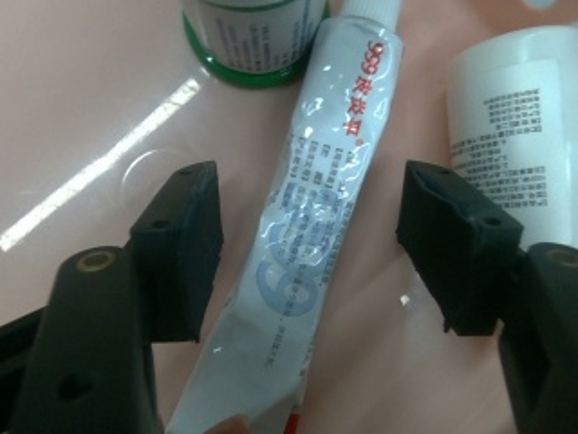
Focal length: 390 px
what depth is the white bottle @ (531,136) at
Round it. Write numbers in words.
Three inches
Work out how far the tube @ (306,226) is from the camera's viewpoint. Round it. Write numbers in words.
Four inches
Does the green-rimmed jar @ (257,40) or the point at (544,284) sit farther from the camera?
The green-rimmed jar @ (257,40)
Say the depth of the point at (506,221). Round it. Write numbers in words.
Three inches
Say which is nearer to the lens: the point at (483,46) or the point at (358,245).
The point at (483,46)
How far does the white bottle @ (531,136) sit from the tube @ (306,226)? Round it. Write numbers in words.
Two inches
Taking 2.7 inches as the threshold, is the point at (392,109) beyond it from the camera?
Yes
